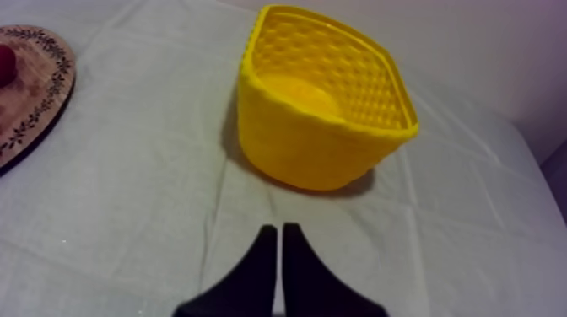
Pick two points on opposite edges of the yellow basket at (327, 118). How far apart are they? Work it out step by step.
Physical size: about 15.3 cm
Edge pixels: (239, 75), (410, 138)
Size in pixels = sqrt((410 - 239)^2 + (138 - 75)^2) = 182 px
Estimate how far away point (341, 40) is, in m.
0.407
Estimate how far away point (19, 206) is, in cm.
21.0
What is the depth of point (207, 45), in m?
0.445
